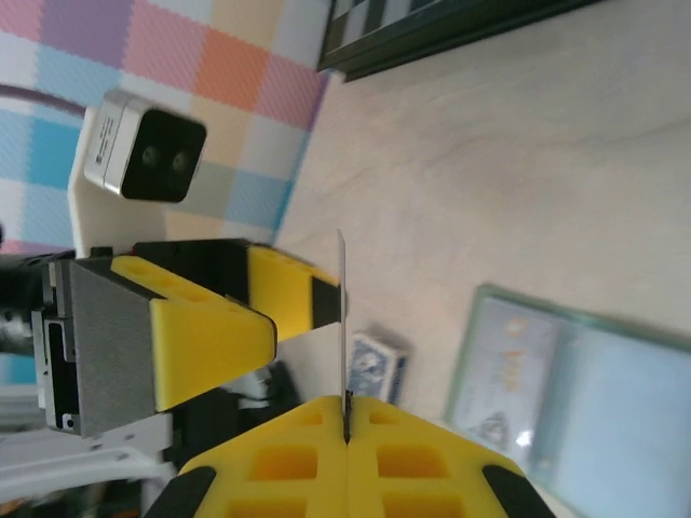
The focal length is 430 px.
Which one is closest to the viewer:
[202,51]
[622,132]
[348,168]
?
[622,132]

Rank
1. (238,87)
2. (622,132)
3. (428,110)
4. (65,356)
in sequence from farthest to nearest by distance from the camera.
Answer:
1. (238,87)
2. (428,110)
3. (622,132)
4. (65,356)

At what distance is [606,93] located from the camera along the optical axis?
246 millimetres

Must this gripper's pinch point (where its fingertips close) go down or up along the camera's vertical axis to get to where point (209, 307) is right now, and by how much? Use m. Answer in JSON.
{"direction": "up", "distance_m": 0.020}

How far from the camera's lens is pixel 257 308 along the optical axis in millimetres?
232

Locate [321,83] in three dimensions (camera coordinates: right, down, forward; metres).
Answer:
(-0.029, -0.269, 0.643)

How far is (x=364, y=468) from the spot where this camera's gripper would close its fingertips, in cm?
3.2

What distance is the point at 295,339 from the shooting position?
561 mm

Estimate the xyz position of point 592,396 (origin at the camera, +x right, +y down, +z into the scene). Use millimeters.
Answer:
(131, 71, 220)

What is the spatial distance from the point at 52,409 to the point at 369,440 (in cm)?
13.6

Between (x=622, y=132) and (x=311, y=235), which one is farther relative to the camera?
(x=311, y=235)

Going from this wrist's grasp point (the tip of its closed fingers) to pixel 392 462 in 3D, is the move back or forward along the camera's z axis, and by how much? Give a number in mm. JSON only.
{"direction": "back", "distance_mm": 23}

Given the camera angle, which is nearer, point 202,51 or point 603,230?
point 603,230

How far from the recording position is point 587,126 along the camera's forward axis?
0.253m

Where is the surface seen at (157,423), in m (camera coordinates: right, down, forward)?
(-0.183, 0.162, 0.419)

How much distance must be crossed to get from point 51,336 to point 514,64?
328 millimetres

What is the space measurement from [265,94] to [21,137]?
1.030 feet

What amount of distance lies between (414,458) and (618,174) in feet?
0.760

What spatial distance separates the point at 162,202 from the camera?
0.659 ft

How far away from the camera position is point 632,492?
19.8cm

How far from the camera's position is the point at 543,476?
236 mm

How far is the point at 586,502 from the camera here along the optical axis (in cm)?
21.4

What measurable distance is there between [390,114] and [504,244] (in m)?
0.213

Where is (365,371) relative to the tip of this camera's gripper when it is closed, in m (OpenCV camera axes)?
(0.021, 0.065, 0.290)

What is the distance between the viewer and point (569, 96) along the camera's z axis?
10.46 inches

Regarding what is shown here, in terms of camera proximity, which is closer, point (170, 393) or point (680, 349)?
point (170, 393)

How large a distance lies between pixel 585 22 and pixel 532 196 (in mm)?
112
